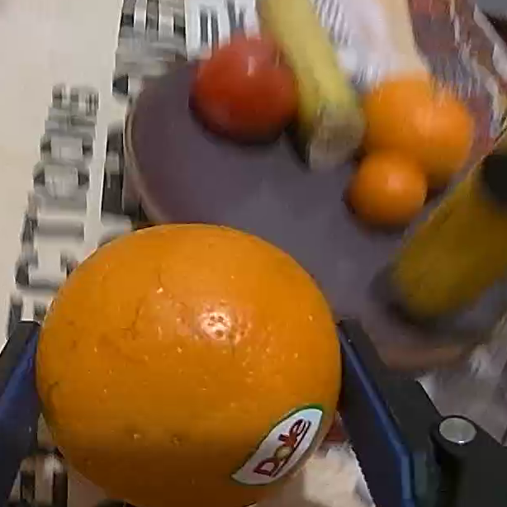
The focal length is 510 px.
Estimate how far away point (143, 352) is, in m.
0.087
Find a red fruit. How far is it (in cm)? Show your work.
Location: (247, 100)
Edge pixels: (219, 47), (269, 139)
Apparent size = sqrt((269 - 219)^2 + (139 - 47)^2) = 105 px
Actual size ≈ 4.8 cm
Depth = focal length * actual size / apparent size = 510 * 4.8 / 105 = 23.3 cm
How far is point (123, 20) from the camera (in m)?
0.289
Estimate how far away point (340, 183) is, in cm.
23.4
